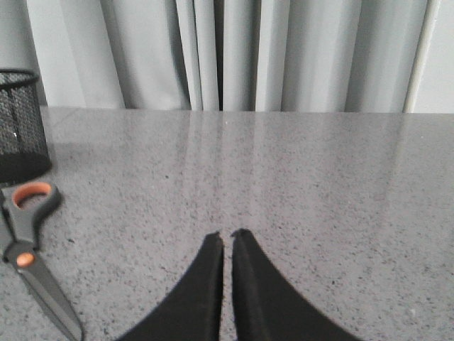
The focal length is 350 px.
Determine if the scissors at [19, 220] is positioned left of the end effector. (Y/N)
Y
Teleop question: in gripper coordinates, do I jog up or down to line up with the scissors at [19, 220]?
down
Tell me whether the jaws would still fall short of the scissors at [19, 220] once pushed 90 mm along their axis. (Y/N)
Y
